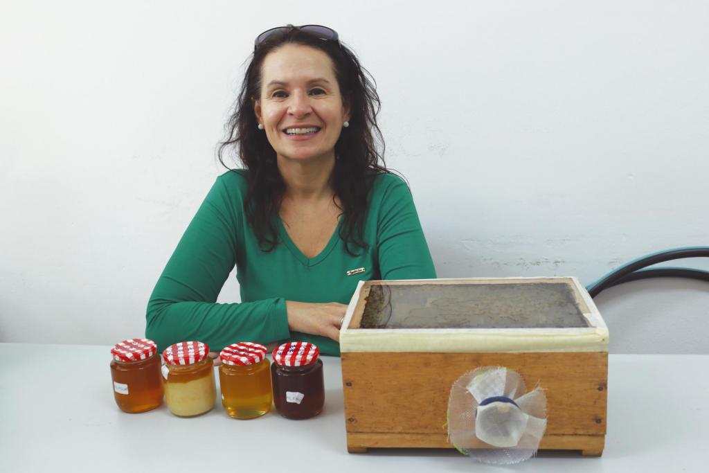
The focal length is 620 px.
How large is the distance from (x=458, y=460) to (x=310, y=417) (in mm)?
260

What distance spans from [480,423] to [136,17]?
1651 mm

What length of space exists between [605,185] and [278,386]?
3.80 ft

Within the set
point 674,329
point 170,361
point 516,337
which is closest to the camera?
point 516,337

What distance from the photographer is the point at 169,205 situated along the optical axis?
2.02 m

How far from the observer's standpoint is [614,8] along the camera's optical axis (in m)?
1.63

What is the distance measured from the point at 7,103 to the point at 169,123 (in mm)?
597

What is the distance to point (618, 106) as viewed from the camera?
1673 millimetres

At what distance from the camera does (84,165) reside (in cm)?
206

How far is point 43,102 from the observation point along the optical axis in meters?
2.04

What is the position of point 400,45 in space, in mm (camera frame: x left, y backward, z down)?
(-130, -1752, -538)

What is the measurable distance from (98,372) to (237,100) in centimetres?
76

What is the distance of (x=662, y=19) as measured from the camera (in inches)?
63.4

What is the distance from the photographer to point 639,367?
1168 millimetres

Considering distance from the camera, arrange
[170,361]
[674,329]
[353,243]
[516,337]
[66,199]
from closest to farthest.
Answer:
1. [516,337]
2. [170,361]
3. [353,243]
4. [674,329]
5. [66,199]

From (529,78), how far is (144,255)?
134cm

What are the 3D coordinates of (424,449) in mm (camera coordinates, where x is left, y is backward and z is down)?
(-103, -912, 312)

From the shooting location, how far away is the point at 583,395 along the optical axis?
84cm

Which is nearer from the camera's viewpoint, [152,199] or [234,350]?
[234,350]

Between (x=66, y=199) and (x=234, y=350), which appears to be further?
(x=66, y=199)

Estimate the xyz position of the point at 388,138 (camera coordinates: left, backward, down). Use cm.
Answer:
(-10, -181, -29)

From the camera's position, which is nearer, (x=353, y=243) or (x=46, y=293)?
(x=353, y=243)

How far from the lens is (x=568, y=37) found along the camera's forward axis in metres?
1.66
